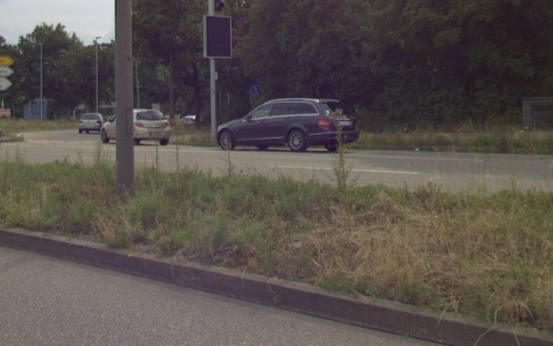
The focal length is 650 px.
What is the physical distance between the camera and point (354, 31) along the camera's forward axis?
2703cm

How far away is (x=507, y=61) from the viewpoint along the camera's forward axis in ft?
77.0

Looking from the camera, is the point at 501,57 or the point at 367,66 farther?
the point at 367,66

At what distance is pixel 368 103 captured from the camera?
2810 centimetres

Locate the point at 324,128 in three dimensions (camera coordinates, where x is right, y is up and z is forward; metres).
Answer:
(1.21, 1.12, 17.17)

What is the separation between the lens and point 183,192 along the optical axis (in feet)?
26.6

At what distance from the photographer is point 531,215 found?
19.1 ft

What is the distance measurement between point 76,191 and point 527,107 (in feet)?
67.9

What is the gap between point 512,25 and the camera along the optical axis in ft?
75.9

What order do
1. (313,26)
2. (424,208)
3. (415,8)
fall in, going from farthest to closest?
(313,26), (415,8), (424,208)

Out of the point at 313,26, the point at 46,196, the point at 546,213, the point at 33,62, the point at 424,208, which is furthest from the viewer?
the point at 33,62

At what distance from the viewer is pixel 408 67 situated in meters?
26.3

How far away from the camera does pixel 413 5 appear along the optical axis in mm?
23855

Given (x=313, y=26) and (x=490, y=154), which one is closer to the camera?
(x=490, y=154)

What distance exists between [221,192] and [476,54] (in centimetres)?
1701

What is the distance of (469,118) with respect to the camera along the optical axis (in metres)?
24.3

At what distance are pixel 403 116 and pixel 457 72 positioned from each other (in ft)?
8.05

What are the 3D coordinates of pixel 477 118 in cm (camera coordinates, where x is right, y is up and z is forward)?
(694, 191, 2379)

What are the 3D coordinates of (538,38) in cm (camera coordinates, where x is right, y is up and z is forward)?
(1005, 509, 2632)

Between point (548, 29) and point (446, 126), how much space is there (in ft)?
18.5

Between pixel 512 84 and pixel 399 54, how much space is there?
13.8 ft

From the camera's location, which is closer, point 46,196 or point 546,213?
point 546,213

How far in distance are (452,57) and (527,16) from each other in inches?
120
